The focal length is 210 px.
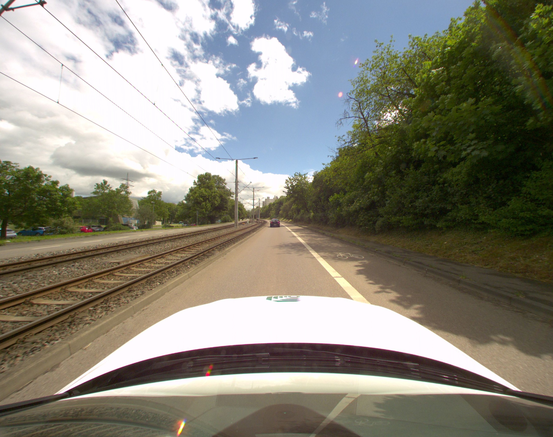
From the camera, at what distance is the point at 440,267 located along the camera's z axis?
5.62 metres

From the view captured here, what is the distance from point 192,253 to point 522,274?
11087 millimetres

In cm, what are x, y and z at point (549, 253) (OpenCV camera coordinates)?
(625, 83, 481)

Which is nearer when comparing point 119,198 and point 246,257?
point 246,257

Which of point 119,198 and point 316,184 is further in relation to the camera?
point 119,198

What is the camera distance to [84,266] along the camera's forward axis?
638 centimetres

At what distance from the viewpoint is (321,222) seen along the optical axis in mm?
28542

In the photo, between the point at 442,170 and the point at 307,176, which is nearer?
the point at 442,170

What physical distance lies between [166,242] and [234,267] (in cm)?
817

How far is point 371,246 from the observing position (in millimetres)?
9429

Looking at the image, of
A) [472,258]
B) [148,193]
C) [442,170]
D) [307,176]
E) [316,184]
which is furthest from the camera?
[148,193]

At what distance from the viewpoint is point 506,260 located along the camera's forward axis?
5289 mm

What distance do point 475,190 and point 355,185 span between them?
8.74 metres

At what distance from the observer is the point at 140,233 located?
24.3 m

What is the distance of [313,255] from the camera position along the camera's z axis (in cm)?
856

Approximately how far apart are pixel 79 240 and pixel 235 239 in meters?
13.5

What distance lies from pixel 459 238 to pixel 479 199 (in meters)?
1.57

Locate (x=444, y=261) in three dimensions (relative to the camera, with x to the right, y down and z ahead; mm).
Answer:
(4958, 1332, 6270)

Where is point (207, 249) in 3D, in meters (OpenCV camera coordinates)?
(-3.95, 1.73, 11.20)

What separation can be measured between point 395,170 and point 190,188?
4912cm

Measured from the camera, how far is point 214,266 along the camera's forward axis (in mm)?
6691

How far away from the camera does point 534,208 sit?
229 inches

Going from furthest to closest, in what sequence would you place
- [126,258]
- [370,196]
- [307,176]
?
[307,176] → [370,196] → [126,258]
